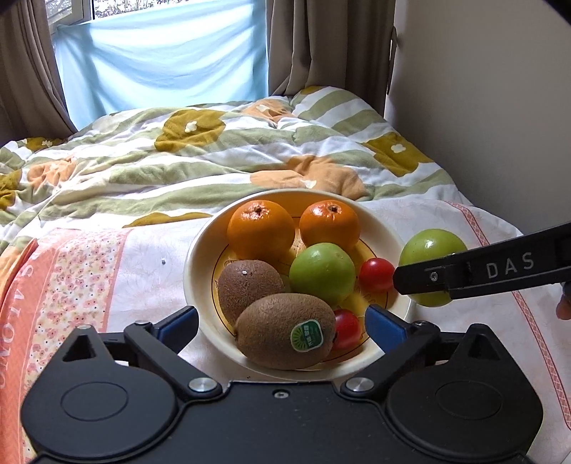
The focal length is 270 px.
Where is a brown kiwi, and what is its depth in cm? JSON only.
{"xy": [284, 331], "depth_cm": 14.8}
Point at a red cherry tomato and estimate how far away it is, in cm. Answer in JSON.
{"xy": [375, 276], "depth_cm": 21.8}
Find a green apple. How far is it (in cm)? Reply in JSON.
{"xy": [322, 271], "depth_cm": 19.6}
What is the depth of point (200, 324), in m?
0.178
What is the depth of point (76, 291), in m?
0.226
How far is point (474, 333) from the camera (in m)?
0.077
